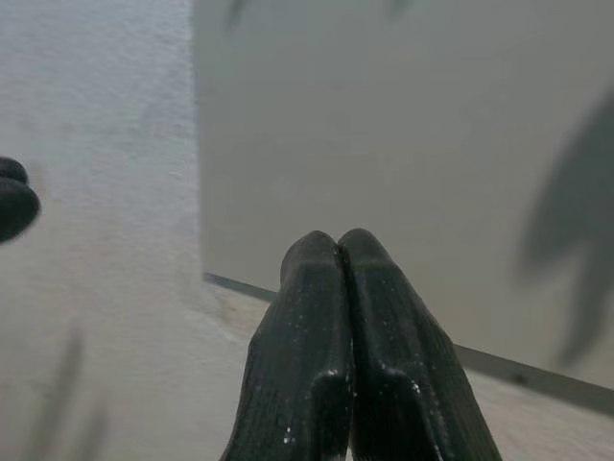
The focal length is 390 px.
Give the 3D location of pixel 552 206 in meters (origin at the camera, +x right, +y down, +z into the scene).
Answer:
(0.073, -0.005, 0.115)

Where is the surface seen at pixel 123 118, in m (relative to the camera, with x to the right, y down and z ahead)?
(-0.097, -0.056, 0.206)

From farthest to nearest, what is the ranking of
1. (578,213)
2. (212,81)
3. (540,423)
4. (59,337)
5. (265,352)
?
1. (59,337)
2. (212,81)
3. (540,423)
4. (578,213)
5. (265,352)

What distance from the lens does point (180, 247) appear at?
0.688 ft

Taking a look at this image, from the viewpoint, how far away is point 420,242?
0.14m

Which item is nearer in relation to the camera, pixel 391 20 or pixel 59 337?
pixel 391 20

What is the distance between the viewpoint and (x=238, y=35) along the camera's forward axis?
0.508 ft

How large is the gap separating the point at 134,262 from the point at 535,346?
210 mm

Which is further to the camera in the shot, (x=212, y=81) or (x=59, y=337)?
(x=59, y=337)

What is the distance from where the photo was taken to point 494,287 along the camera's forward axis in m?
0.13

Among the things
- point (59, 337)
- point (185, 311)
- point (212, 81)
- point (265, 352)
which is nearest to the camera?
point (265, 352)

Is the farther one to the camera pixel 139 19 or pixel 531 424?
pixel 139 19

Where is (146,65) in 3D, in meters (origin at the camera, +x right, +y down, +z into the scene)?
(-0.077, -0.076, 0.188)

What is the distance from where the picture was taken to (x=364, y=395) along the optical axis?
0.06 m

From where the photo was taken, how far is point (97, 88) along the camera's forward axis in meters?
0.21

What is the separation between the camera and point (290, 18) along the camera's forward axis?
14.1 centimetres

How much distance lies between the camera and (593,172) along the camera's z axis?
0.11 m

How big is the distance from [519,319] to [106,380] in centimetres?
29.2

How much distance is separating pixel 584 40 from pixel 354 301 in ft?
0.31

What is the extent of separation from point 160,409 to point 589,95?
11.30 inches

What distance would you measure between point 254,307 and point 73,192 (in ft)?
0.49

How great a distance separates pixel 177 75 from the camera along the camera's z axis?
179 mm

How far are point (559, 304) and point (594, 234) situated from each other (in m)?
0.02
